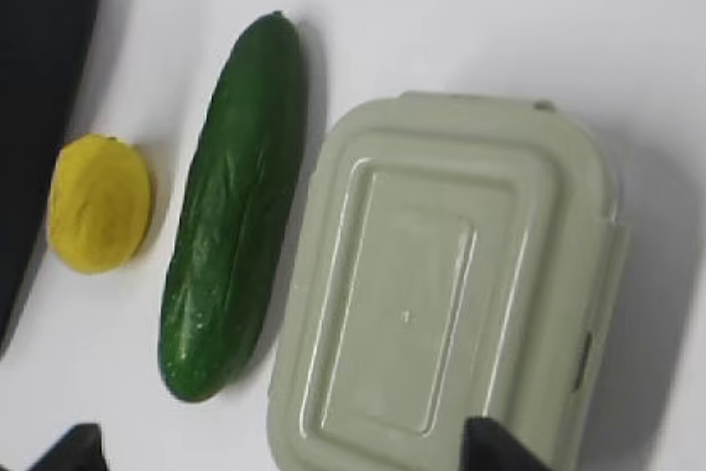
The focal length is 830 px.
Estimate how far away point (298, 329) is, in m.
0.287
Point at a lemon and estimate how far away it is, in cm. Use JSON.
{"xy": [102, 193], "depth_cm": 38.6}
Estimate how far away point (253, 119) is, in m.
0.335
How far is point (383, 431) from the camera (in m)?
0.265
